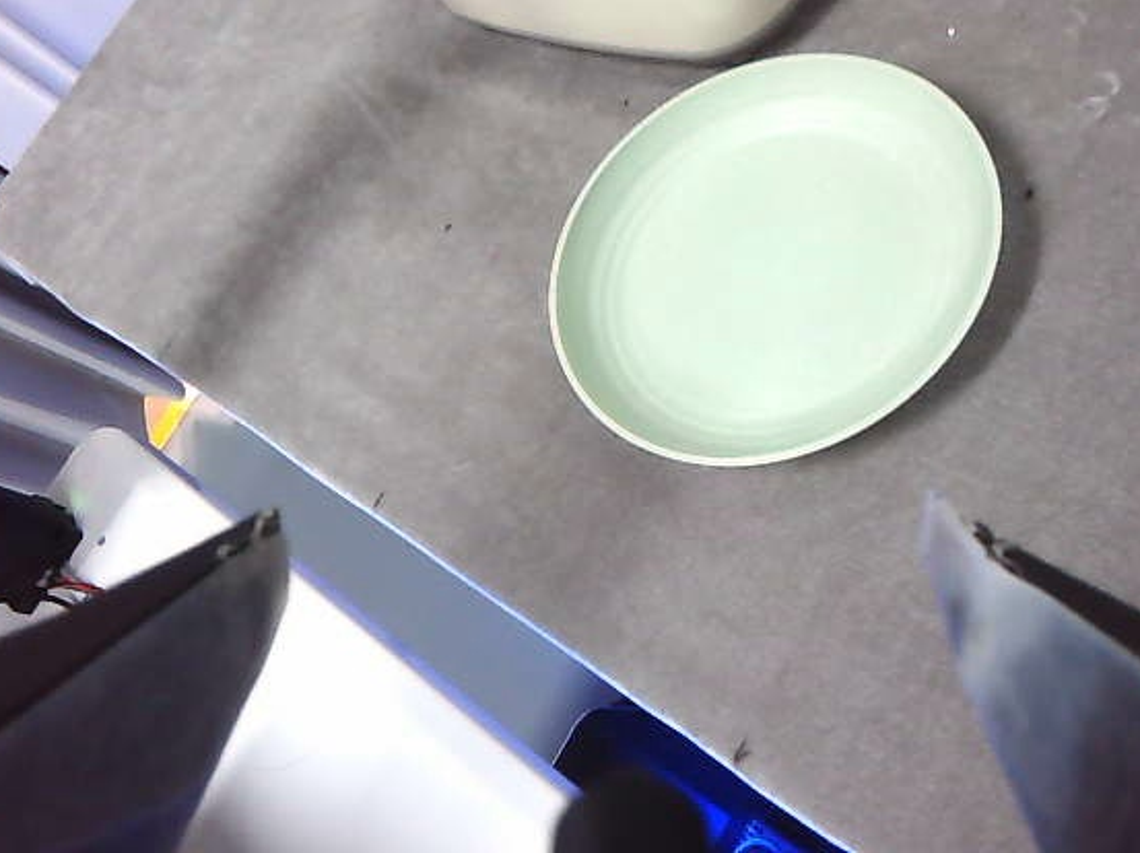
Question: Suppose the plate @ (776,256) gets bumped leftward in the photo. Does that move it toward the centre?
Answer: yes

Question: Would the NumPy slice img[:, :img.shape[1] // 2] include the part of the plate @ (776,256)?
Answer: no

